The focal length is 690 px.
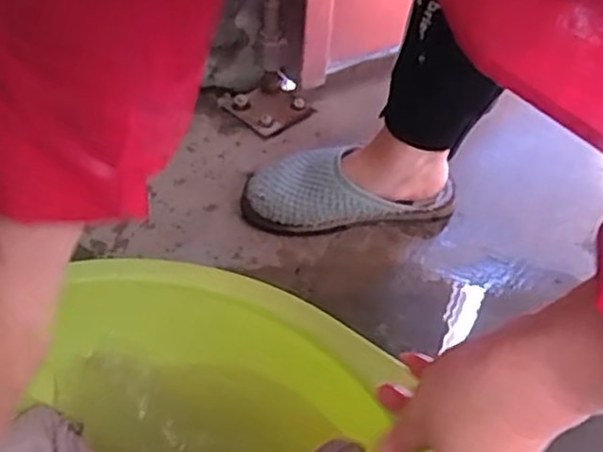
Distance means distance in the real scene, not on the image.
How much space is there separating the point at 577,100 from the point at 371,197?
28.9 cm

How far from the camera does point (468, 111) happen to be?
700 millimetres

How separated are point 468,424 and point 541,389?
3.2 centimetres

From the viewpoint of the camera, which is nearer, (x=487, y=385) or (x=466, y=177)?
(x=487, y=385)

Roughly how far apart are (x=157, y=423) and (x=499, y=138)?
68.1cm

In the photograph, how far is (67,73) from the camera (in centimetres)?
31.2

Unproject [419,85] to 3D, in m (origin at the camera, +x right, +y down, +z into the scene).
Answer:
(0.111, -0.132, 0.691)

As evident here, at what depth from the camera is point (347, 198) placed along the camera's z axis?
785 millimetres

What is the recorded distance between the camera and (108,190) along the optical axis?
0.337 meters

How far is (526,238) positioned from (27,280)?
2.085ft

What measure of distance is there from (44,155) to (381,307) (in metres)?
0.522

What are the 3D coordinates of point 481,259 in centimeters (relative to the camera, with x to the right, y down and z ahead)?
(20.5, 4.1, 81.7)

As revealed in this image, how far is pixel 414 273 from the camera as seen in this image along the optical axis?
0.808 metres

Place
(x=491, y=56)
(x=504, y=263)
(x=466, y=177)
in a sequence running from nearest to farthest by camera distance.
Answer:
(x=491, y=56) < (x=504, y=263) < (x=466, y=177)

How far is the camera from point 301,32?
893 millimetres

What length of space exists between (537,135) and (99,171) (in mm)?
768

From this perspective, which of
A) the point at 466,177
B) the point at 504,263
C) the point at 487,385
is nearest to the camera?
the point at 487,385

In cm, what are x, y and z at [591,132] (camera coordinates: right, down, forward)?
(21.5, -6.8, 54.4)

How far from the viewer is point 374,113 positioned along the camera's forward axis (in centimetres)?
104.6

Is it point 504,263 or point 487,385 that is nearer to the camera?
point 487,385

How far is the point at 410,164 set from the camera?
77.8cm

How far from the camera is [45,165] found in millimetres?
312
